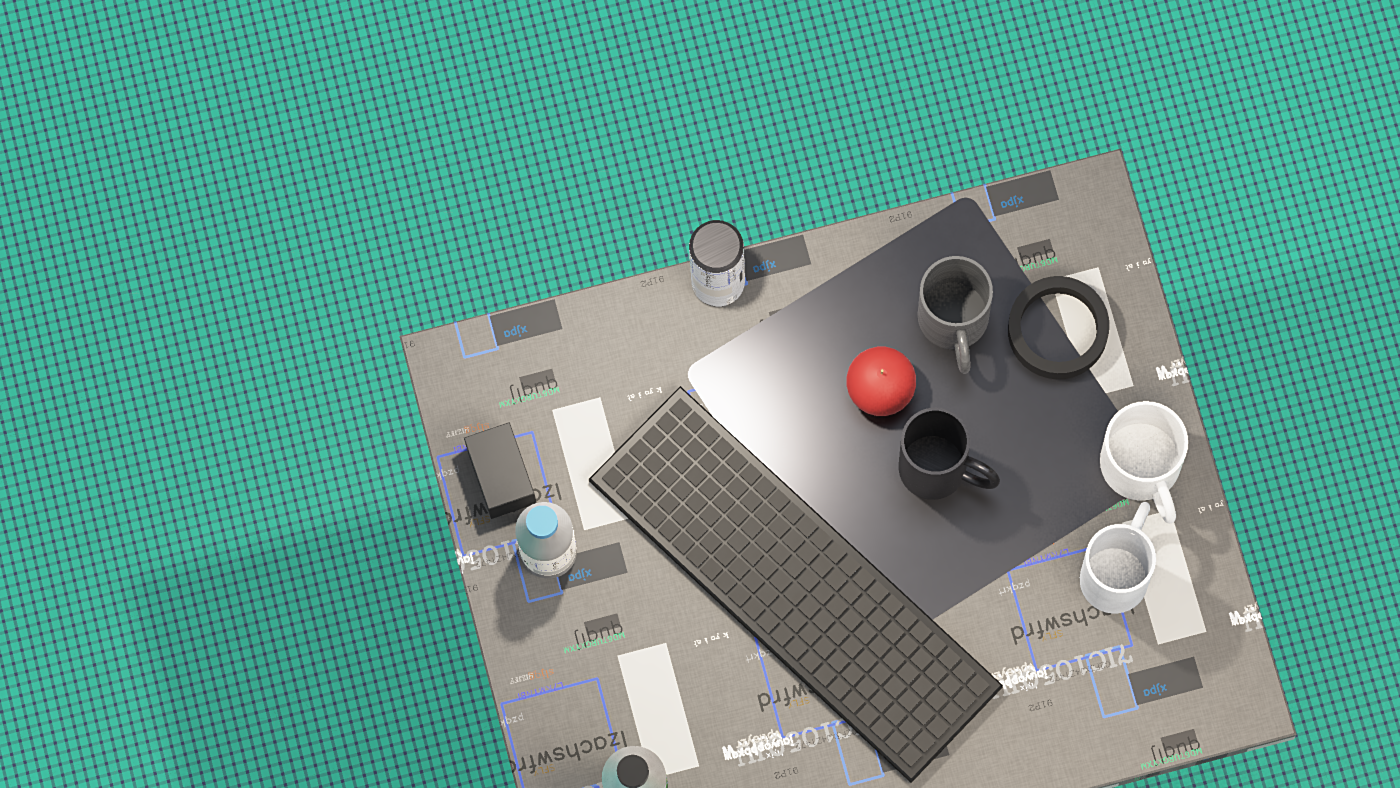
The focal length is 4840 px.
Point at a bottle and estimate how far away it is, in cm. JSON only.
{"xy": [546, 540], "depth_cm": 462.3}
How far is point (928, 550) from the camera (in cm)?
473.4
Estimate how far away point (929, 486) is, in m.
4.69
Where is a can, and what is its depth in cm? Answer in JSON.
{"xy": [717, 263], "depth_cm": 466.9}
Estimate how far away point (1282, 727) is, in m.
4.68
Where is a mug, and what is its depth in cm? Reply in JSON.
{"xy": [1145, 454], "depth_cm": 474.9}
